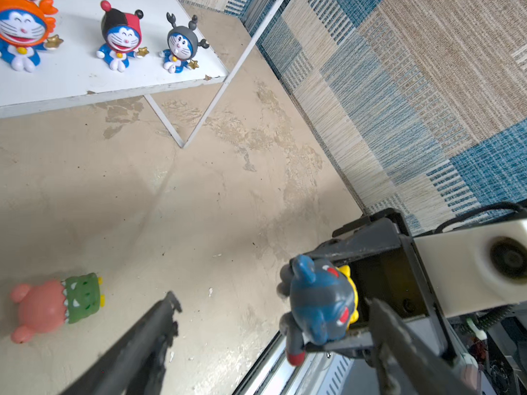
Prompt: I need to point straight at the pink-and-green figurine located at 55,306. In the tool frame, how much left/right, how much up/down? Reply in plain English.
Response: The sideways and vertical offset from the gripper's axis to the pink-and-green figurine located at 55,306 is 19.3 centimetres to the left and 10.8 centimetres down.

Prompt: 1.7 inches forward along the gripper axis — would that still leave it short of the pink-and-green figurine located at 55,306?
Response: yes

